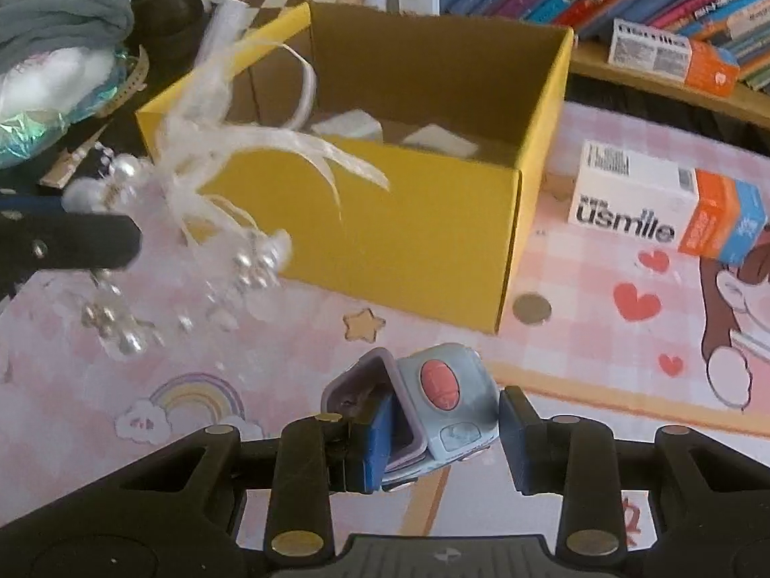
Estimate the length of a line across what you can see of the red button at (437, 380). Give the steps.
Physical span ≈ 1.6 cm
Endpoints: (429, 361), (450, 410)
Span in the image = √((450 - 429)² + (410 - 361)²) = 53 px
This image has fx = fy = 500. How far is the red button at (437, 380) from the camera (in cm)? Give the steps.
Distance from the camera = focal length · physical span / span in the image = 500 · 1.6 / 53 = 15.1 cm
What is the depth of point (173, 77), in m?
0.471
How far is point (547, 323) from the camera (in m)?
0.311
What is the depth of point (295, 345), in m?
0.296
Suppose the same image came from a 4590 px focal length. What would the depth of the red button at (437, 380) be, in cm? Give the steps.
Distance from the camera = focal length · physical span / span in the image = 4590 · 1.6 / 53 = 138.6 cm
